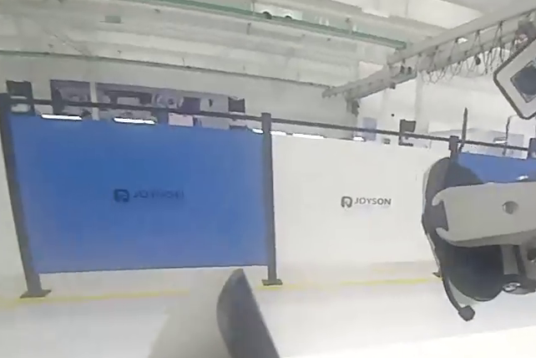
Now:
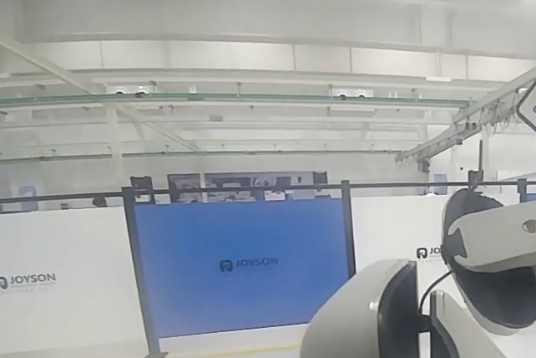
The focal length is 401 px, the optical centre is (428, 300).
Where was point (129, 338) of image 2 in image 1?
[4, 271]
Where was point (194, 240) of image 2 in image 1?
[84, 163]
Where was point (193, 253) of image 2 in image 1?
[81, 177]
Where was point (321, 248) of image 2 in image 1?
[237, 185]
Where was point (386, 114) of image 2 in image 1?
[315, 42]
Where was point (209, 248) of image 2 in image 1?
[101, 174]
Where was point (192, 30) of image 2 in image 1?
out of view
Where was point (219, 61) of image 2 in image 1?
out of view
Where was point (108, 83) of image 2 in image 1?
out of view
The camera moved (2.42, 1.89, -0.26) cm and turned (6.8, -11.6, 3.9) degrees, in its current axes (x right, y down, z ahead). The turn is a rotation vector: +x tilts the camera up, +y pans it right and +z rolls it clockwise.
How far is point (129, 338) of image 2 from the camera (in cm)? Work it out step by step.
In image 1: (4, 271)
Lens distortion: too large to triangulate
Depth ≈ 276.5 cm
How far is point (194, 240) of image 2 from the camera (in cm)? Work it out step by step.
In image 1: (84, 163)
Lens distortion: too large to triangulate
Depth ≈ 273.6 cm
